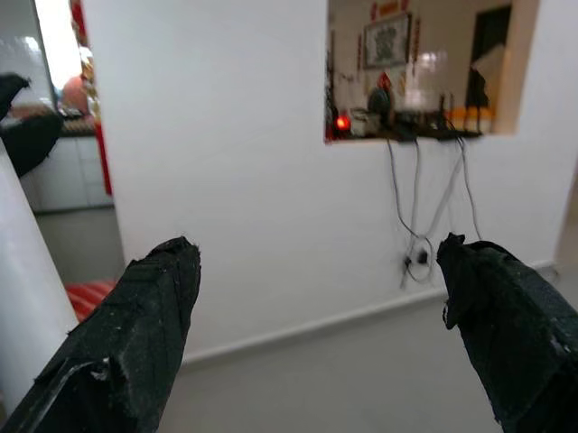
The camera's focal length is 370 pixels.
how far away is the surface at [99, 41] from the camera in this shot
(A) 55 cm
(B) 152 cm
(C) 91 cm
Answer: (C) 91 cm
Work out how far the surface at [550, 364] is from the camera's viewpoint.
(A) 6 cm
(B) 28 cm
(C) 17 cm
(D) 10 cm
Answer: (A) 6 cm
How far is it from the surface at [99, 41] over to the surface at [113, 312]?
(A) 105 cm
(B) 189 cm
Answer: (A) 105 cm
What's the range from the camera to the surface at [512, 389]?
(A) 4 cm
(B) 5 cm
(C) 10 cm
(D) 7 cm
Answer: (D) 7 cm
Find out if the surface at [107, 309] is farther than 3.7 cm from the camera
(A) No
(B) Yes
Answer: (B) Yes
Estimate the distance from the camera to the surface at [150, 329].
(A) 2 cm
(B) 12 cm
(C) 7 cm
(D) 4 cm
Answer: (C) 7 cm
